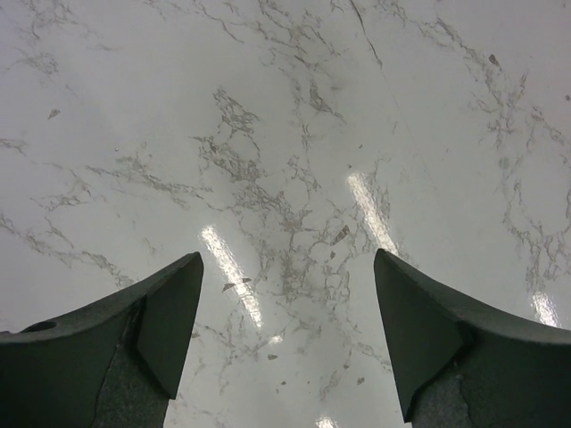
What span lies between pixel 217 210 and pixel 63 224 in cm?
14.5

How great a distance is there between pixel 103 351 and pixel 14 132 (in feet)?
1.110

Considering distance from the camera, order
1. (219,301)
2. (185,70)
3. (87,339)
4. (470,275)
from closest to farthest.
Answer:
(87,339) → (185,70) → (219,301) → (470,275)

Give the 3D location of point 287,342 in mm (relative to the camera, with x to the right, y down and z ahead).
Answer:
(-3, 136, 371)

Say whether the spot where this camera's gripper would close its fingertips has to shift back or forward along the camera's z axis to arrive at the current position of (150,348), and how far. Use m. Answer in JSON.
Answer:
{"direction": "back", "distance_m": 0.055}

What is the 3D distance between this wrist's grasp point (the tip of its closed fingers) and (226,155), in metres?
0.213

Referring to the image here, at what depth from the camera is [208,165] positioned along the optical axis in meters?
0.337

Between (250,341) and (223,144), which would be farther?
(250,341)

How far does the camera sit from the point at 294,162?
0.347 m

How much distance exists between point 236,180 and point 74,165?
15.1 centimetres

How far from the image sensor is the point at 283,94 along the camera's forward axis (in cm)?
33.7

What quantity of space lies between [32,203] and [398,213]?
35.7cm

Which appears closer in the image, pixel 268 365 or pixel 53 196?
pixel 53 196

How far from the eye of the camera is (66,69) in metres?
0.312

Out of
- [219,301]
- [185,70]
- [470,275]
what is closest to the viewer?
[185,70]

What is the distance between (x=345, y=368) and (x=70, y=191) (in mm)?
335

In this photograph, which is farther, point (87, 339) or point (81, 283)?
point (81, 283)

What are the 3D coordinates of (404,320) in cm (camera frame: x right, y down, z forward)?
(3.6, 3.3, 11.1)

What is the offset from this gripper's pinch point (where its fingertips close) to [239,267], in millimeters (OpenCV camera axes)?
(-50, 35, 205)

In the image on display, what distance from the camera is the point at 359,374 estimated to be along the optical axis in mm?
387

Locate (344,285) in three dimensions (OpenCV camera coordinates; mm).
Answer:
(57, 75, 370)

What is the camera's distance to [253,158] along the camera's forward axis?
342 mm

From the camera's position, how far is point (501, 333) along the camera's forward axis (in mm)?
65

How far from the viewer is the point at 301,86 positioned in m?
0.338

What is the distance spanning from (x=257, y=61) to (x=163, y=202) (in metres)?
0.162

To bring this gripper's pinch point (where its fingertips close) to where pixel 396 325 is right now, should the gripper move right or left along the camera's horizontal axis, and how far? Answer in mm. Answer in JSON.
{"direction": "right", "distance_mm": 38}

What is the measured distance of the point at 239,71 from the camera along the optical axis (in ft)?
1.080
